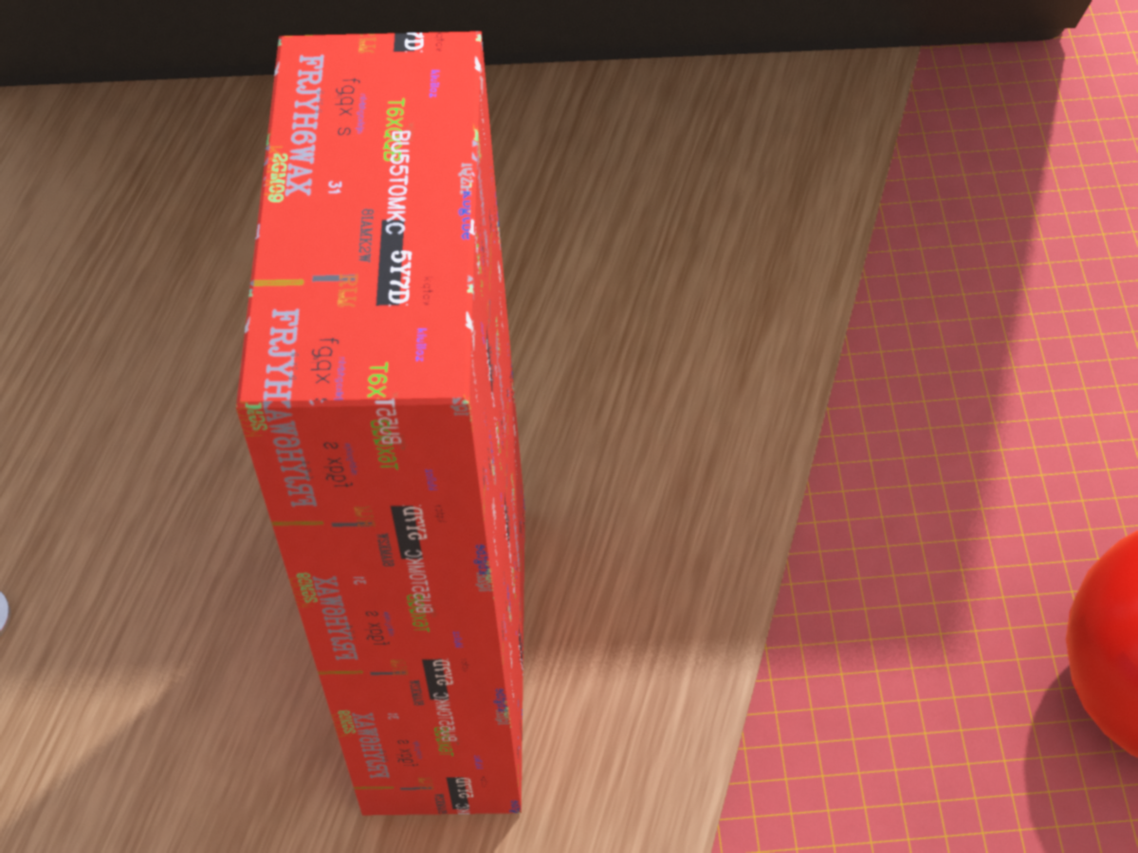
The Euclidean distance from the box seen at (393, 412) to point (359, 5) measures 26.7 cm.
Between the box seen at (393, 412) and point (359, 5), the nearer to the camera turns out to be the box seen at (393, 412).
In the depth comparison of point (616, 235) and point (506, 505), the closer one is point (506, 505).
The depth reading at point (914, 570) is 49.0 cm.
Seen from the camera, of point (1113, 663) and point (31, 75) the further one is point (31, 75).
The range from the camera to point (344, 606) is 36.6 cm.
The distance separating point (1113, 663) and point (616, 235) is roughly 20.0 cm.
